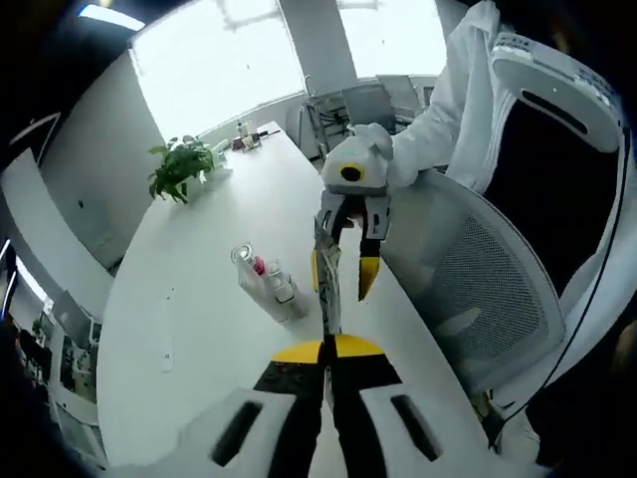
Input: Which is nearest the camera out of the spot at (x=390, y=107) and the spot at (x=410, y=224)?
Output: spot at (x=410, y=224)
Input: What's the z-distance of the spot at (x=319, y=119) from the camera? Measure in millimetres. Number only.
Output: 1968
Input: Now determine: the spot at (x=243, y=174) or the spot at (x=410, y=82), which is farther from the camera?
Output: spot at (x=410, y=82)
Input: Is the distance from the camera to the spot at (x=488, y=278) smaller than the distance from the camera to the spot at (x=304, y=255)?
Output: Yes.
Input: If you measured straight from the spot at (x=390, y=107) to the spot at (x=410, y=82) with a ruler, what would you get? Measure in millimetres. Number only.
Output: 355
Input: how far between the spot at (x=319, y=119) and the spot at (x=488, y=278)
Measure in millimetres. Number only.
Output: 2185
Input: Measure how far the spot at (x=304, y=255) and the spot at (x=243, y=174) are from each other. Measure in millimetres. Number only.
Output: 663
